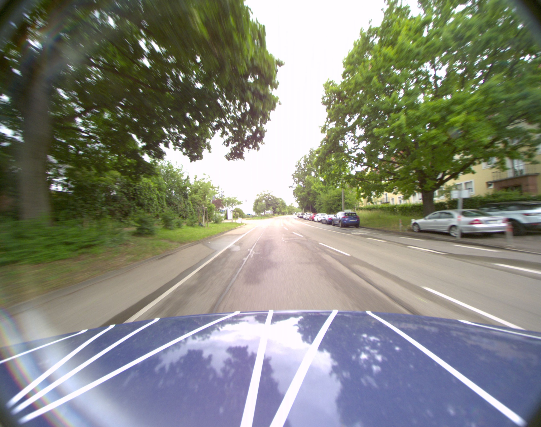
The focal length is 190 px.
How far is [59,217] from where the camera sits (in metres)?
6.06

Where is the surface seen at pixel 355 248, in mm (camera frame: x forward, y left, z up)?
(8973, -3970, -1550)

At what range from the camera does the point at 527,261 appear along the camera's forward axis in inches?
239

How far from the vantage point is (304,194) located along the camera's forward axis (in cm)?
5134

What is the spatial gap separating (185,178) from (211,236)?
15.1 metres

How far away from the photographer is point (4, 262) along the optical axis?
4184 millimetres

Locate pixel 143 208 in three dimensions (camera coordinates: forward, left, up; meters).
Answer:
(15.84, 10.71, 0.61)

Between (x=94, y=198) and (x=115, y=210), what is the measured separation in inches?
59.2

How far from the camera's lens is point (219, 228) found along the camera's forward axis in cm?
1799

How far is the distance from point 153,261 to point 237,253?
10.2ft

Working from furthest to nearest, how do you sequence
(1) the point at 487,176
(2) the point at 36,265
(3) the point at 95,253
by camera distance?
1. (1) the point at 487,176
2. (3) the point at 95,253
3. (2) the point at 36,265

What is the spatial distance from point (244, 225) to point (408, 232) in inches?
728

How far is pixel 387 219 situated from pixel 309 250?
61.4ft

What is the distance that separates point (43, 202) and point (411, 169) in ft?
59.9

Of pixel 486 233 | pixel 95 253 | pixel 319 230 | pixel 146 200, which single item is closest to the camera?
pixel 95 253

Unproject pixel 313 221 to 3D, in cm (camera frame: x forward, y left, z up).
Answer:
(3601, -797, -102)

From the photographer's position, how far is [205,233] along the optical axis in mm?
13890

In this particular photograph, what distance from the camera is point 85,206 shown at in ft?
38.3

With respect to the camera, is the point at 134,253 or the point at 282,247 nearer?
the point at 134,253

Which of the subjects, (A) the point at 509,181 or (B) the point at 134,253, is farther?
(A) the point at 509,181

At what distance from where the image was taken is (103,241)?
5.93 meters

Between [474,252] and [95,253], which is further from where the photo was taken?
[474,252]

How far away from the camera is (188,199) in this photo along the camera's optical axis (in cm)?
2424
